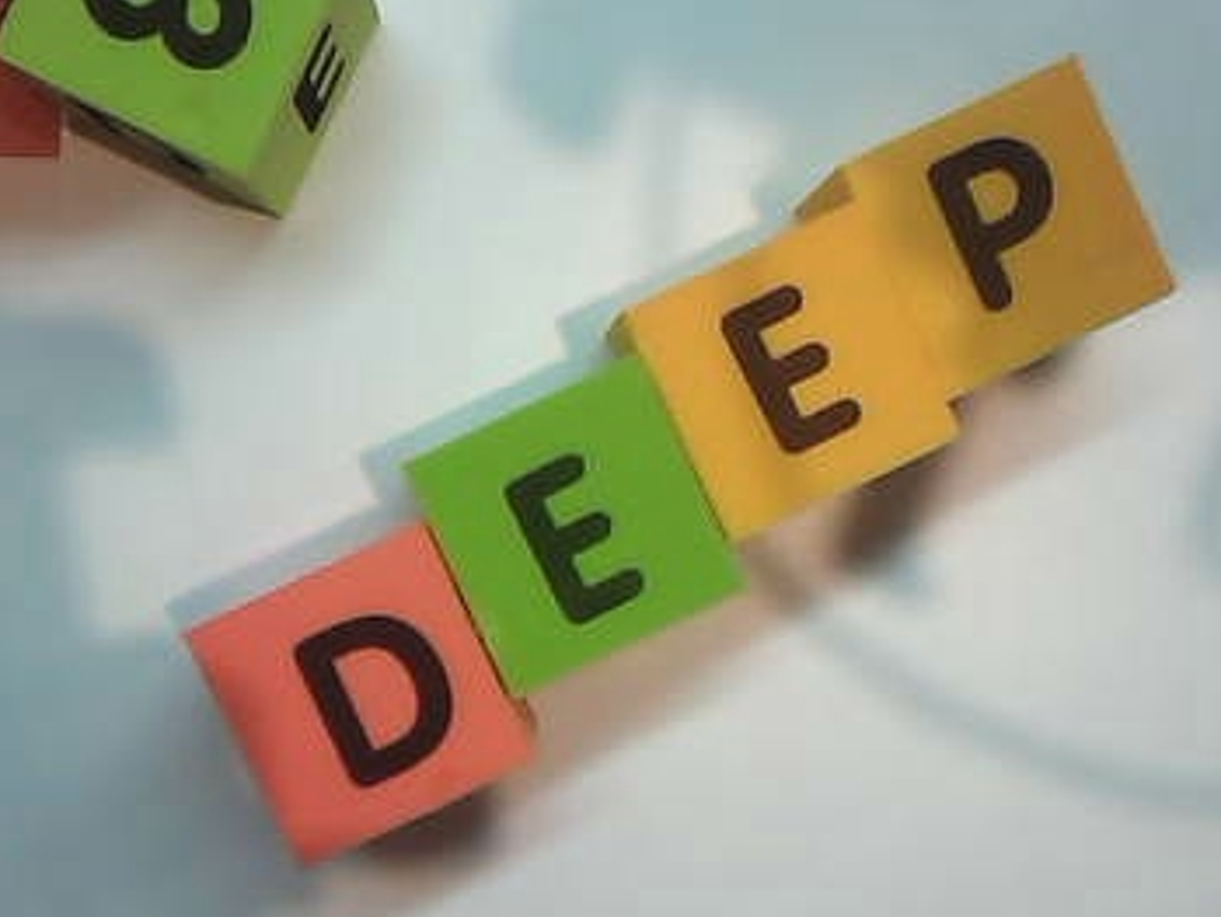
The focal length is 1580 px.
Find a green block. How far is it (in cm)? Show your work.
Location: (570, 510)
Edge pixels: (519, 408), (631, 641)
Size in pixels = √((631 − 519)² + (641 − 408)²) = 259 px
True size ≈ 4.9 cm
Depth = focal length × true size ÷ size in pixels = 1580 × 4.9 ÷ 259 = 29.9 cm
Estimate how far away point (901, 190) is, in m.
0.303
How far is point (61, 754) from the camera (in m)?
0.347
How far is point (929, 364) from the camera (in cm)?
30.5
